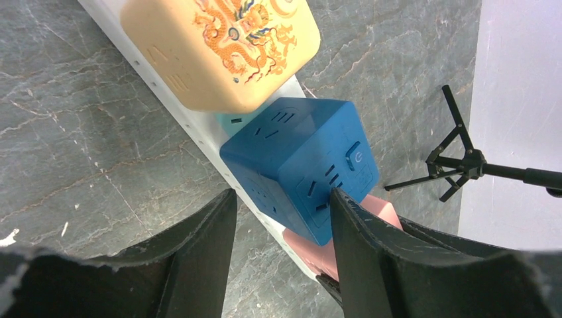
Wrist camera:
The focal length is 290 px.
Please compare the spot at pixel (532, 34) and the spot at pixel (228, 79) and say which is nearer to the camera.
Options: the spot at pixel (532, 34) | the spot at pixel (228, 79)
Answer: the spot at pixel (228, 79)
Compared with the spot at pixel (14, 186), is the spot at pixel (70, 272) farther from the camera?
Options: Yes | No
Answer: No
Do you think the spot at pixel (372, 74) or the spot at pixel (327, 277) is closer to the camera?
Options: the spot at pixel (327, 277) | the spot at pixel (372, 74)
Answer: the spot at pixel (327, 277)
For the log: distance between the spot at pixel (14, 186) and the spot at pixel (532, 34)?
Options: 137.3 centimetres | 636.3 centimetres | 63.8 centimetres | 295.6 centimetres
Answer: 63.8 centimetres
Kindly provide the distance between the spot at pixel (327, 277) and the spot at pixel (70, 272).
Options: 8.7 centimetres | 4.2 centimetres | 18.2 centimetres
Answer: 18.2 centimetres
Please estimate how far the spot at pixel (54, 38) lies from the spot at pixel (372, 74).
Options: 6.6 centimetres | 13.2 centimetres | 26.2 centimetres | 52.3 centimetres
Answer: 26.2 centimetres
